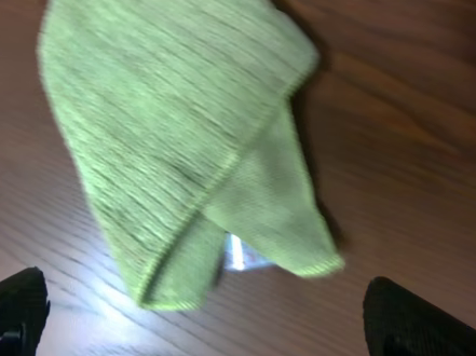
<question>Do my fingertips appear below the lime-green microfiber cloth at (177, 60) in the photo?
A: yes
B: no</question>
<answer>A</answer>
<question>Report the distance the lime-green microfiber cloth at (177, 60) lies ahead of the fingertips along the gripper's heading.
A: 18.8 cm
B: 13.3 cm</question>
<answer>B</answer>
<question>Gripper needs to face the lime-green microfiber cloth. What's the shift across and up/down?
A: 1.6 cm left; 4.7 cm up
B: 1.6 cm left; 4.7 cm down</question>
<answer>A</answer>
